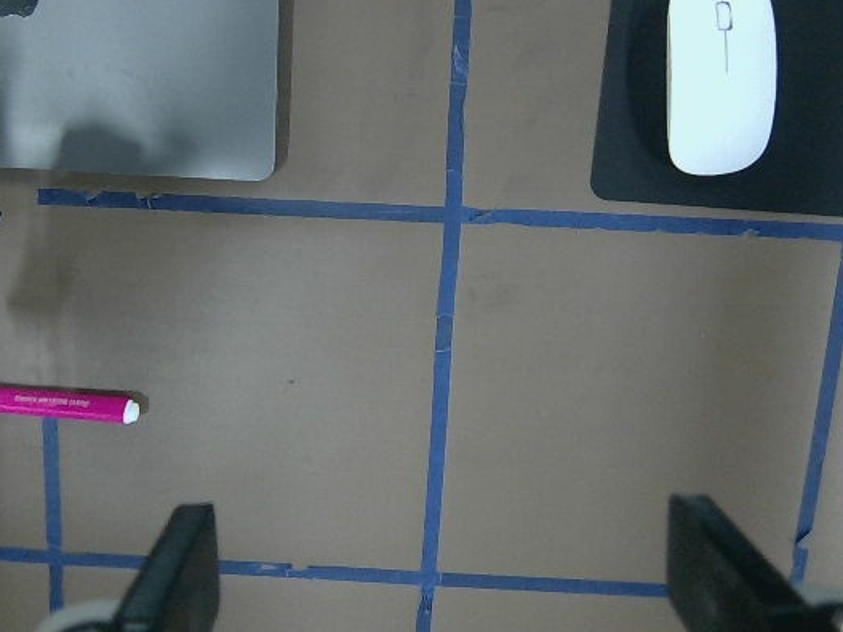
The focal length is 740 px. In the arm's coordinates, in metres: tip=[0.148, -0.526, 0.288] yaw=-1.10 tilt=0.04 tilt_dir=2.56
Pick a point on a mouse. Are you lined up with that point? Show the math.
Mouse: at (722, 36)
Where the gripper would land: (420, 289)
Offset right in the picture ≈ 0.165 m
Offset up in the picture ≈ 0.143 m
Picture right, in the arm's axes = (cos(yaw), sin(yaw)) = (cos(-1.10), sin(-1.10)) = (0.454, -0.891)
Picture up, in the arm's axes = (-sin(yaw), cos(yaw)) = (0.891, 0.454)
Move = offset right × picture right + offset up × picture up = 0.165 × (0.454, -0.891) + 0.143 × (0.891, 0.454) = (0.202, -0.082) m
New position = tip + move = (0.148, -0.526) + (0.202, -0.082) = (0.350, -0.608) m
Distance to move = √(0.202² + (-0.082)²) = 0.218 m
Lined up (within 0.02 m)? 0.218 ≥ 0.02, so no
